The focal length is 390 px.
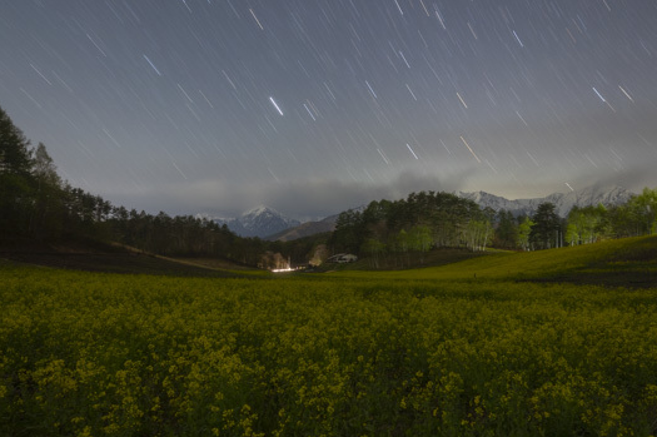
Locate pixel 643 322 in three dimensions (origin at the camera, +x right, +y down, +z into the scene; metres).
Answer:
(11.50, 3.81, 12.56)

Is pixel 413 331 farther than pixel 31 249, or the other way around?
pixel 31 249

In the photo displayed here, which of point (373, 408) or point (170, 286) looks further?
point (170, 286)

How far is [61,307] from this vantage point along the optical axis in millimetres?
15978

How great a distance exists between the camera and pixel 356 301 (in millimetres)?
19964

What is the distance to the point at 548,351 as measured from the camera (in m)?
9.00

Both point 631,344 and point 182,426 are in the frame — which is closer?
point 182,426

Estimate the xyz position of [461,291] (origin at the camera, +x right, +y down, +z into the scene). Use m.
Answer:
(9.91, 5.39, 27.13)

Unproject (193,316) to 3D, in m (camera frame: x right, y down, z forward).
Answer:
(-4.84, 3.67, 15.10)

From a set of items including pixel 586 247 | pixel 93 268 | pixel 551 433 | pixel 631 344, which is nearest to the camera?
pixel 551 433

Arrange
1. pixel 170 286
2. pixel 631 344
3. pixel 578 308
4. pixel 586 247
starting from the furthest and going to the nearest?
pixel 586 247, pixel 170 286, pixel 578 308, pixel 631 344

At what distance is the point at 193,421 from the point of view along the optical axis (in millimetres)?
6175

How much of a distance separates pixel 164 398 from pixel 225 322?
537cm

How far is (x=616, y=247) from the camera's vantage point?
1900 inches

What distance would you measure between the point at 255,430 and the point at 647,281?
115 feet

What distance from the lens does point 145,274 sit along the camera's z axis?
41.1 meters

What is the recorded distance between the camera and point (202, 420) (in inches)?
250

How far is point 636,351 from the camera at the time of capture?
904cm

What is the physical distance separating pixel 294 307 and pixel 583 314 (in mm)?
12031

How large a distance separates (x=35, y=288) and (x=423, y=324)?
67.2ft

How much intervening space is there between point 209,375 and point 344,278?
4388 centimetres

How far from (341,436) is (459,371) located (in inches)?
142

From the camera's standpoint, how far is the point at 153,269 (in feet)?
163
